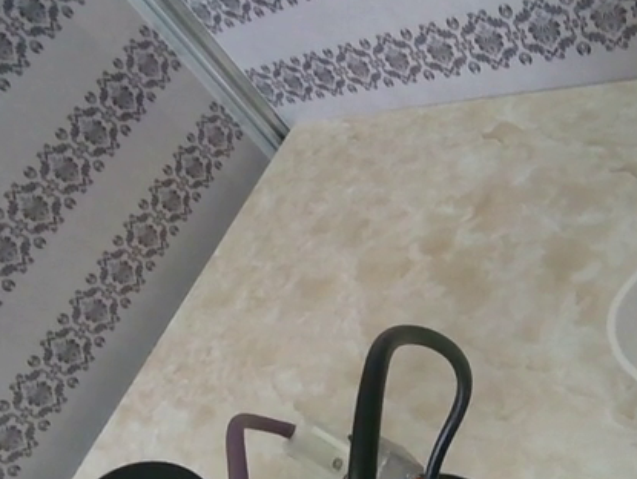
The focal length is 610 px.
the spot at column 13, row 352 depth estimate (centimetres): 70.3
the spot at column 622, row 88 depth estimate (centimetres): 57.0
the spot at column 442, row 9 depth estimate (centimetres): 62.0
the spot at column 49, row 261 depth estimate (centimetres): 73.0
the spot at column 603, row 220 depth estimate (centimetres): 49.1
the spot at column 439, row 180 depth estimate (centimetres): 64.5
